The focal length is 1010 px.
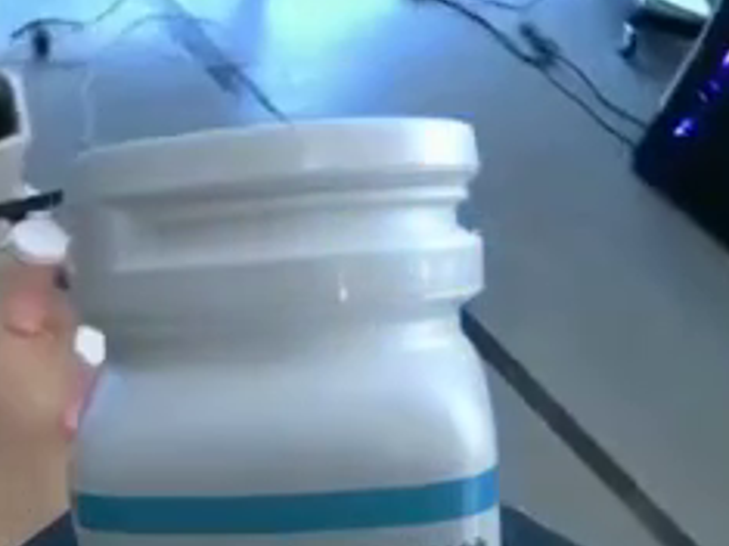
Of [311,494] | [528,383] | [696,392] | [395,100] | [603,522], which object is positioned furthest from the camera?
[395,100]

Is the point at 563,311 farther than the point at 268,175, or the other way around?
the point at 563,311

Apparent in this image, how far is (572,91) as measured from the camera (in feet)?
10.497

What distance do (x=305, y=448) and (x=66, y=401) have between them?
0.436 metres

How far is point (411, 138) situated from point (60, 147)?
7.344ft

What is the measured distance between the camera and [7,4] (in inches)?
99.16

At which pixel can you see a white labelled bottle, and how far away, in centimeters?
(286, 494), 7.6 centimeters

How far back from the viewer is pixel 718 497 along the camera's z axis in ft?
7.093

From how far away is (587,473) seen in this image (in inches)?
81.84

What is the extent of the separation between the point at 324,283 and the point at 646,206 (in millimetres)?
2916

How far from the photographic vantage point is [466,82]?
3032mm

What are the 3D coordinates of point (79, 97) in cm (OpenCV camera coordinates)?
(-67.6, -41.4, 235.1)

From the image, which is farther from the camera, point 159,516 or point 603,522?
point 603,522

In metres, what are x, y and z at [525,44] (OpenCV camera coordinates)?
(0.475, -0.690, 3.303)

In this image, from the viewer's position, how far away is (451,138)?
9.0 centimetres

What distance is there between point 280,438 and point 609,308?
2492 millimetres

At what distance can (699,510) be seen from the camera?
2.118m

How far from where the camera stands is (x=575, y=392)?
2.241m
